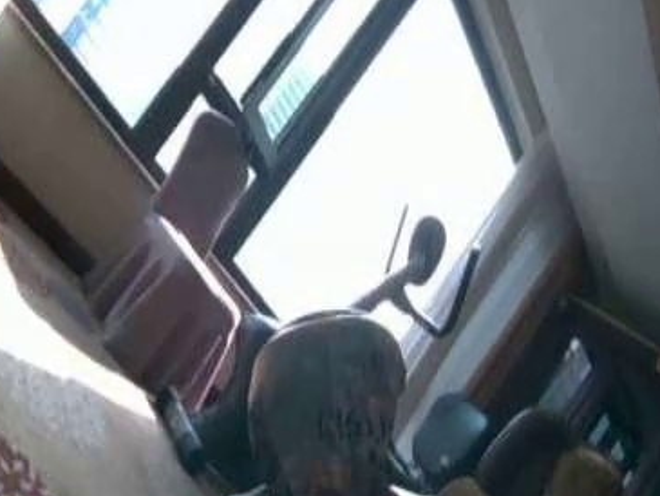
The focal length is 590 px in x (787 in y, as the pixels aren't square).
farther one between the surface at (619, 181) and the surface at (127, 227) ... surface at (619, 181)
viewer distance to the surface at (140, 257) (m) ... 2.3
Euclidean the surface at (458, 133)–the surface at (140, 257) (m) ... 2.2
closest to lens, the surface at (156, 261) or the surface at (612, 37) ... surface at (156, 261)
the surface at (458, 133) camera distance (m) ... 3.7
the surface at (11, 377) depth (m) ... 1.3
